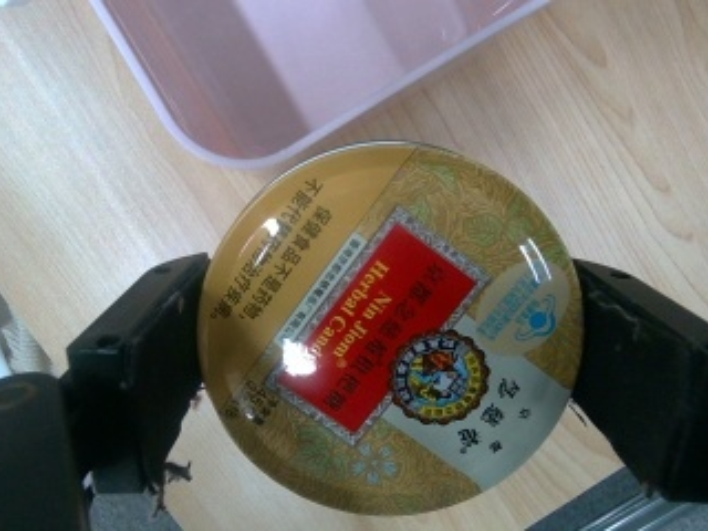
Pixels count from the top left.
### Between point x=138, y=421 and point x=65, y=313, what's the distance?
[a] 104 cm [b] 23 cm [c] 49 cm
[b] 23 cm

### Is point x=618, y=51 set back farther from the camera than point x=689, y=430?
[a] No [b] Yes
[b] Yes

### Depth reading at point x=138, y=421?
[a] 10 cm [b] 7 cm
[b] 7 cm

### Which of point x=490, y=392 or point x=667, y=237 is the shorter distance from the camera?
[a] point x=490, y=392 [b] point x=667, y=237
[a] point x=490, y=392

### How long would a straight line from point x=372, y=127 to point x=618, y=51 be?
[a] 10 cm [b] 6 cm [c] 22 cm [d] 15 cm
[d] 15 cm

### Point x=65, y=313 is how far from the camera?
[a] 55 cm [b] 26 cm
[b] 26 cm

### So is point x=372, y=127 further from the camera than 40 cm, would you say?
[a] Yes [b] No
[b] No

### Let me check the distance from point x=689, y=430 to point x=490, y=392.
3 cm

